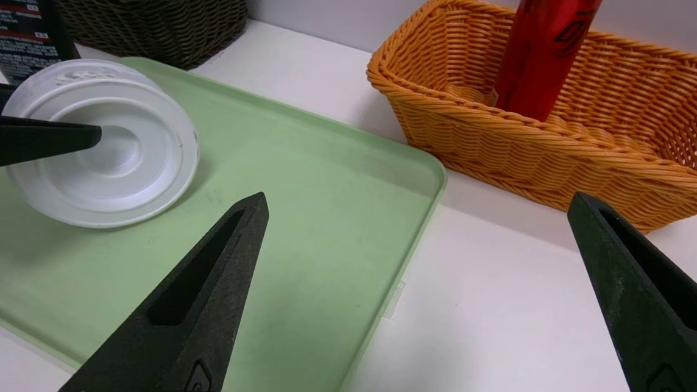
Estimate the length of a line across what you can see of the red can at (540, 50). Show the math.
Actual size ≈ 5.3 cm
Endpoints: (508, 40), (573, 62)
Size in pixels = √((573 - 508)² + (62 - 40)²) = 69 px
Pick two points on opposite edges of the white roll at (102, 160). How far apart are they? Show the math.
Actual size ≈ 11.0 cm
Endpoints: (97, 59), (106, 228)
Size in pixels = √((106 - 97)² + (228 - 59)²) = 169 px
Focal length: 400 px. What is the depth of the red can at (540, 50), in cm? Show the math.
Depth = focal length × actual size / size in pixels = 400 × 5.3 / 69 = 30.7 cm
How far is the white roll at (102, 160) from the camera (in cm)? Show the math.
Depth = focal length × actual size / size in pixels = 400 × 11.0 / 169 = 26.0 cm
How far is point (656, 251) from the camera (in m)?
0.09
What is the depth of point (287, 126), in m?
0.38
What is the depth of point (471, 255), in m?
0.30
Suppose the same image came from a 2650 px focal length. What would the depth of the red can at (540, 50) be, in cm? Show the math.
Depth = focal length × actual size / size in pixels = 2650 × 5.3 / 69 = 203.6 cm
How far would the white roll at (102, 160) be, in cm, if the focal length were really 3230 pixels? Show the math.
Depth = focal length × actual size / size in pixels = 3230 × 11.0 / 169 = 210.2 cm
